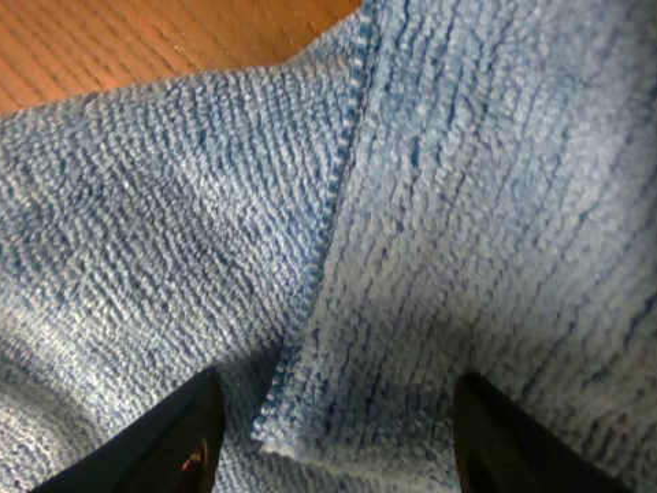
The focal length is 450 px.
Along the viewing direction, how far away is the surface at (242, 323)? About 9.3 cm
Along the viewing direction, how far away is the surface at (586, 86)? About 7.8 cm
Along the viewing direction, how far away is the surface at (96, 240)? About 9.5 cm
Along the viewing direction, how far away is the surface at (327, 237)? About 8.7 cm
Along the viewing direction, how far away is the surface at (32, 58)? About 10.5 cm
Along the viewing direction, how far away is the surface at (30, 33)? About 10.4 cm
